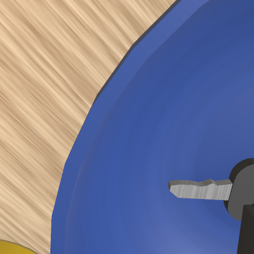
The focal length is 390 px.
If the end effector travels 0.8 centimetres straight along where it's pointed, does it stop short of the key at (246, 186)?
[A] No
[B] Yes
B
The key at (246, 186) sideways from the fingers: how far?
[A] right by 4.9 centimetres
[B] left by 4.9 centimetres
A
